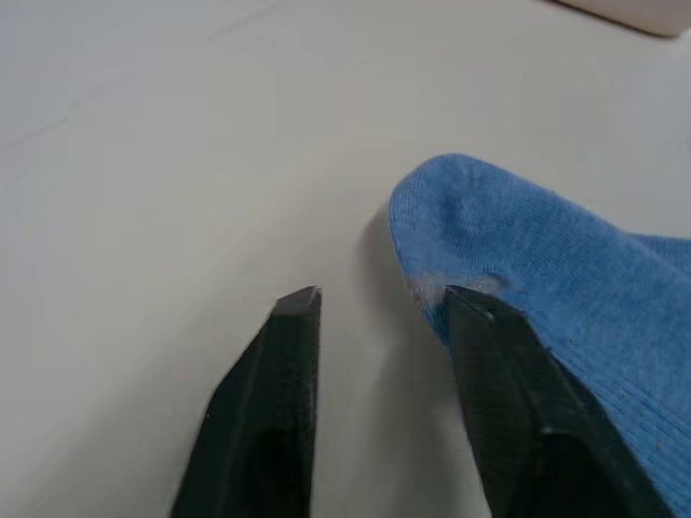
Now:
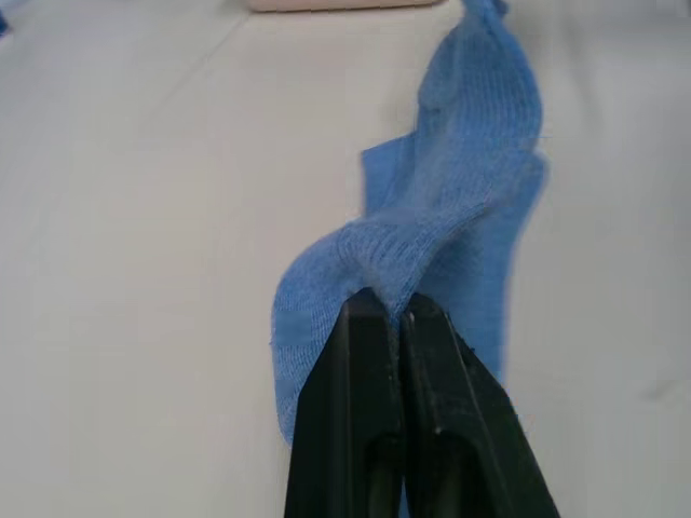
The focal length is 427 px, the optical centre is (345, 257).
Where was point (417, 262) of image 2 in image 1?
moved
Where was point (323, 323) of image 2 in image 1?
moved
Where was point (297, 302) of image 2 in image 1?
moved
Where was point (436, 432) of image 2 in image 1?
on the gripper
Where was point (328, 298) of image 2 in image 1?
moved
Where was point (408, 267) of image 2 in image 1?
moved
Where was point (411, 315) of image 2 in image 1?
on the gripper
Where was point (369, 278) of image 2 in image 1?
moved
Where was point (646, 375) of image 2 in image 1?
out of view
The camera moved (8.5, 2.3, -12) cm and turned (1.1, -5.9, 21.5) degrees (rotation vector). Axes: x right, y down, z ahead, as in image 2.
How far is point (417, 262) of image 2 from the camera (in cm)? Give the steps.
Same point in image 1: it moved, so can't triangulate
Estimated depth: about 8.6 cm
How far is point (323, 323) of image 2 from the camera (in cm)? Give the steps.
Same point in image 1: it moved, so can't triangulate
Estimated depth: about 11.2 cm
